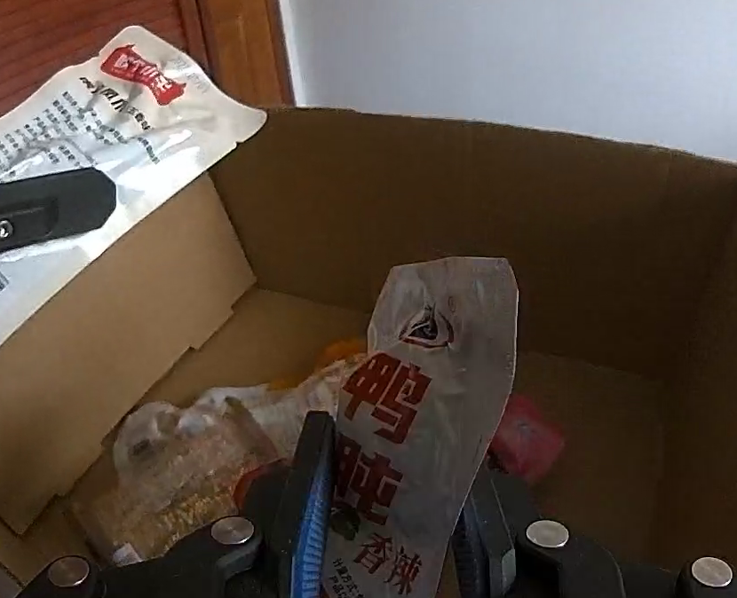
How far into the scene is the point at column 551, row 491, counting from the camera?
21.3 cm, roughly.
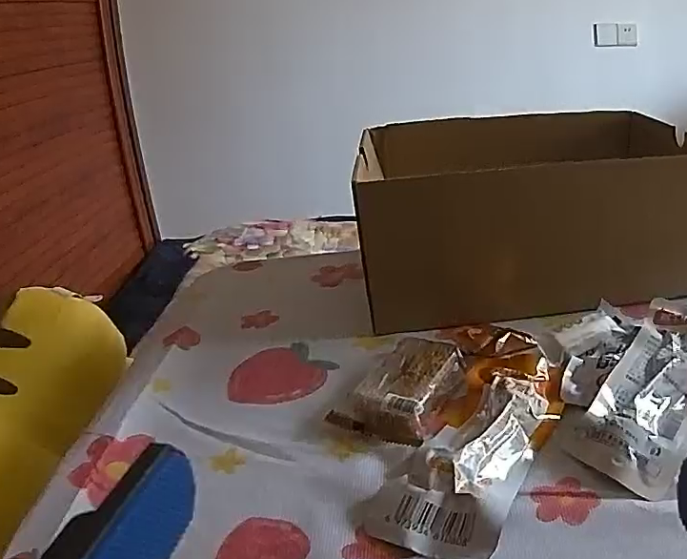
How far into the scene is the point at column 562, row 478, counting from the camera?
27.4 cm, roughly.
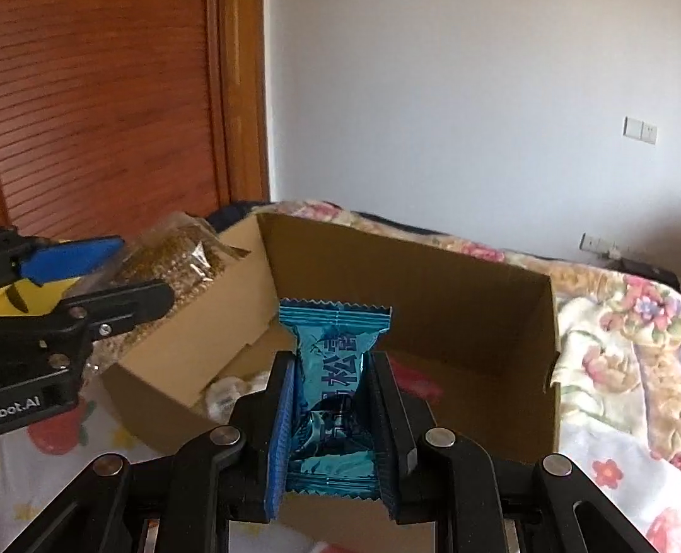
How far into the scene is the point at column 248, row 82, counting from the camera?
179.2 cm, roughly.
